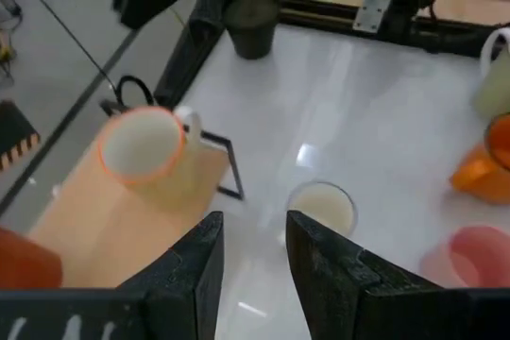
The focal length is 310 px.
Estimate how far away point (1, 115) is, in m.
1.92
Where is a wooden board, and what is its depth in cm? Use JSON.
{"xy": [104, 222], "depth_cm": 37.6}
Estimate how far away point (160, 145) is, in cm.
29.5
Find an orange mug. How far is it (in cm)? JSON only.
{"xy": [499, 161], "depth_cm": 39.2}
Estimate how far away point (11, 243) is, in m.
0.29
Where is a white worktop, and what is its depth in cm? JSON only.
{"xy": [378, 112], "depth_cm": 56.1}
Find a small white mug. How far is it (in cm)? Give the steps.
Position in the image: (323, 205)
Edge pixels: (294, 188), (356, 218)
Apparent size = √((356 − 294)² + (218 − 188)²) = 69 px
True size ≈ 8.4 cm
Distance = focal length × true size / apparent size = 310 × 8.4 / 69 = 37.7 cm
